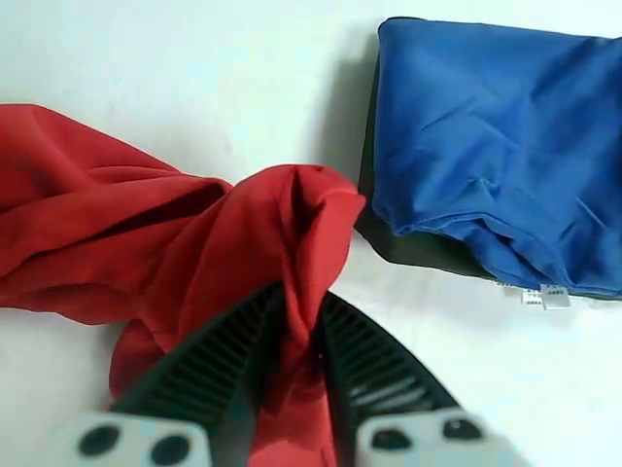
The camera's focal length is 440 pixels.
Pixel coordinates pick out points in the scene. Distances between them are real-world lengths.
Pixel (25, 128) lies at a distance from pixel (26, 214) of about 38 millimeters.
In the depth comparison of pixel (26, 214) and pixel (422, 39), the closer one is pixel (26, 214).
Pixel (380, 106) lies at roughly 217 millimeters from the camera.
